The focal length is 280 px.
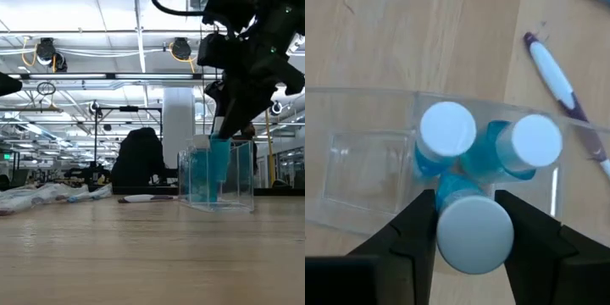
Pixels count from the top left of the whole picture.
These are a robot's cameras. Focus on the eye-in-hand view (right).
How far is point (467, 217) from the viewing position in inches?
3.07

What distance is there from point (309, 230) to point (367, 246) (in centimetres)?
14.3

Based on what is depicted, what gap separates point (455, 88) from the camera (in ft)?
0.687

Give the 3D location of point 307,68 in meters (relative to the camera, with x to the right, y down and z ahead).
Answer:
(-0.108, -0.060, 0.187)

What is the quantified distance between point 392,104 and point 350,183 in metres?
0.064

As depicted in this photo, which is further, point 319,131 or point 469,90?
point 469,90

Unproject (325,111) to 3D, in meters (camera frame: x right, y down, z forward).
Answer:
(-0.094, -0.029, 0.187)

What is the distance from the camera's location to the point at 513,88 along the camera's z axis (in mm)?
220

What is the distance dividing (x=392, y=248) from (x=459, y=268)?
2.6 cm

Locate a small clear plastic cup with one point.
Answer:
[327,169]

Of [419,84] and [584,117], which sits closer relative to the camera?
[419,84]

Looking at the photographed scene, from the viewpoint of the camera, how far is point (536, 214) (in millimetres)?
83

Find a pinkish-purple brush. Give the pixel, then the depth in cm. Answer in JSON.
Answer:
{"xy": [564, 89], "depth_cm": 22.5}

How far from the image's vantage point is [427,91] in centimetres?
20.4

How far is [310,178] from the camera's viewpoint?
7.07 inches

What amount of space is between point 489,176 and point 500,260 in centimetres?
5.9

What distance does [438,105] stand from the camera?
11.4 centimetres

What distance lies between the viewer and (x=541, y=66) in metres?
0.225
